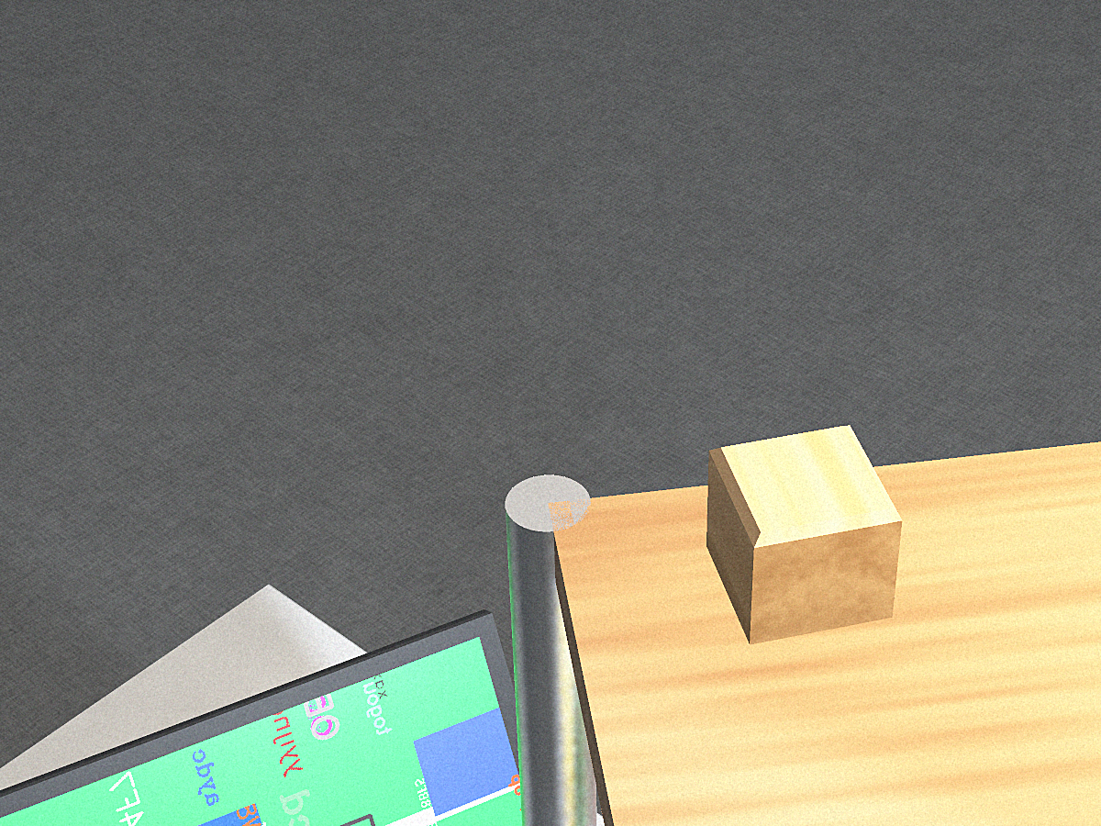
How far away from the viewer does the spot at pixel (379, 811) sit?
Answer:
3.1 ft.
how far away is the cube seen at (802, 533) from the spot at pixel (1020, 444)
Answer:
6.8 ft.
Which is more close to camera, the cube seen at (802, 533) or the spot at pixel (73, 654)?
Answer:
The cube seen at (802, 533).
